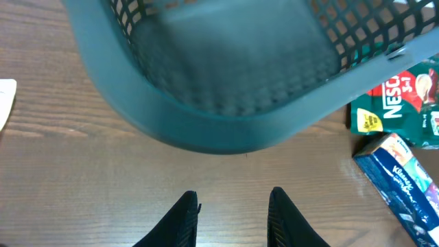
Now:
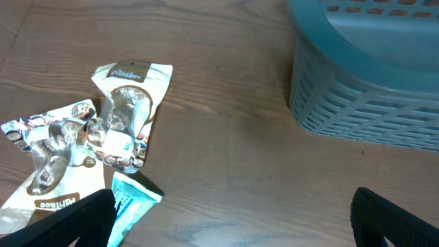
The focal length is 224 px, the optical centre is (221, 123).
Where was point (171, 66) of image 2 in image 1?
[13, 81]
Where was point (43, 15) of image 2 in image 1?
out of view
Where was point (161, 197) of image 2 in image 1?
out of view
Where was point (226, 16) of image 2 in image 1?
hidden
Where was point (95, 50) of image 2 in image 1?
out of view
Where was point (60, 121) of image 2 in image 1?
out of view
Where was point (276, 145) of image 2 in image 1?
[162, 162]
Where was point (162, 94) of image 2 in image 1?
[1, 120]
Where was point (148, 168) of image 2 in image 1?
out of view
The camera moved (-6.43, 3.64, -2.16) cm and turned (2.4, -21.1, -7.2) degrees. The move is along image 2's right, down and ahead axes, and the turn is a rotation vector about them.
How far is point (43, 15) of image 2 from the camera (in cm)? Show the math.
Match in image 1: out of view, so can't triangulate
Depth by eye ≈ 53.6 cm
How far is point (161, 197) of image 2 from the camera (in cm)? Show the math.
Match in image 1: out of view, so can't triangulate
Depth by eye ≈ 37.6 cm
